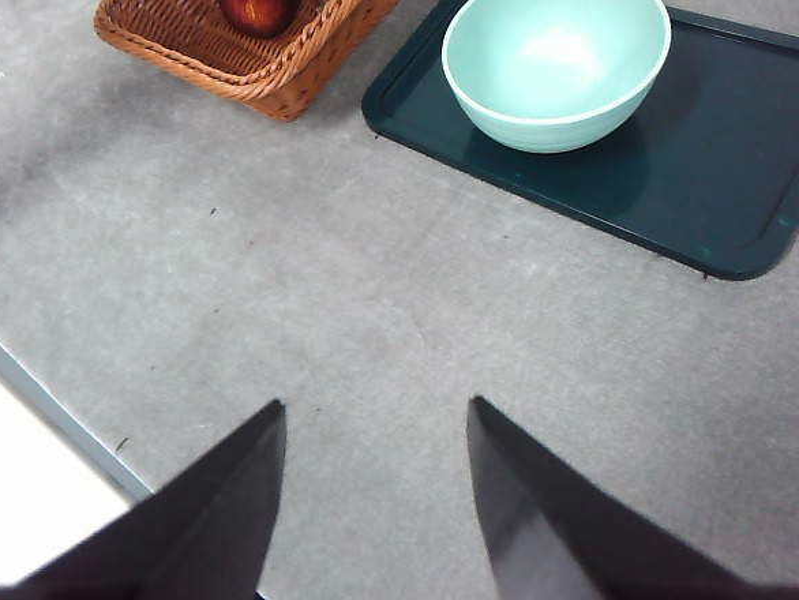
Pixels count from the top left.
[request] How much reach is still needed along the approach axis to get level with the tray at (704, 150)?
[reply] The tray at (704, 150): 9.5 in.
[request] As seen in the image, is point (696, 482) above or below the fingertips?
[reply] Point (696, 482) appears below the fingertips in the image.
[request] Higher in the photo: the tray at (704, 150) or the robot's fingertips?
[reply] In the photo, the tray at (704, 150) appears higher than the robot's fingertips.
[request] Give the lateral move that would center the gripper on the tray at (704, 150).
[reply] Maybe 7.2 in to the right.
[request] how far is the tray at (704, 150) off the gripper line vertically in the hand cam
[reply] Moving 0.4 in up aligns it.
